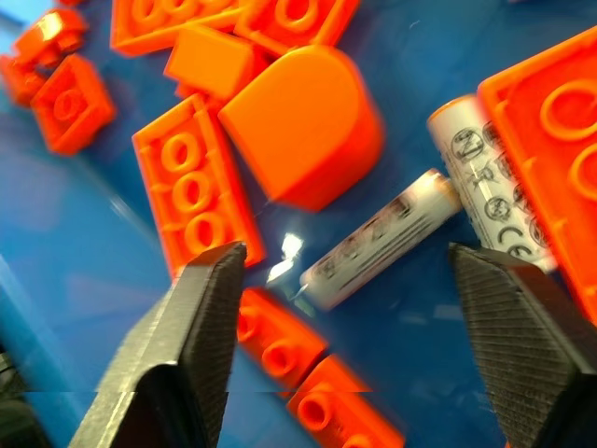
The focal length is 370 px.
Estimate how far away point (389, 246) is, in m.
0.10
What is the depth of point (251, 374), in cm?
12.4
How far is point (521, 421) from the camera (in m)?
0.07
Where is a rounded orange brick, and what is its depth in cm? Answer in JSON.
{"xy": [304, 127], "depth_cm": 9.3}
